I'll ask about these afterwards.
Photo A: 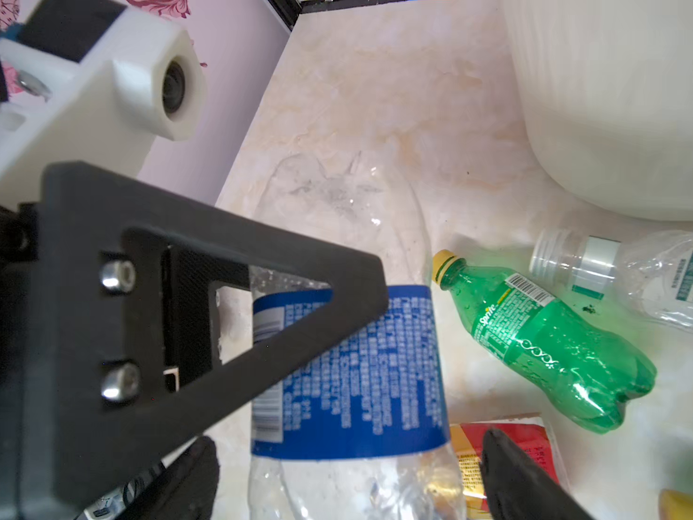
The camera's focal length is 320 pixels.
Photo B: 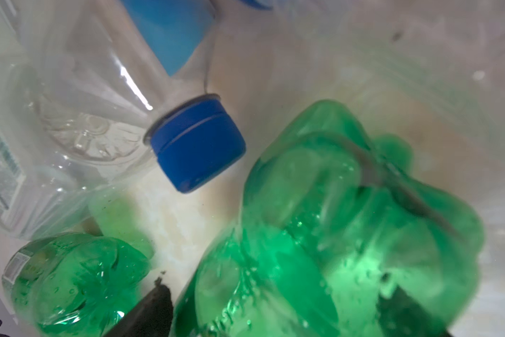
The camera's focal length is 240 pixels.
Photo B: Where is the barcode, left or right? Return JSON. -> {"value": "left"}
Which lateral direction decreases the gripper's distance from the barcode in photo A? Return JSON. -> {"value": "right"}
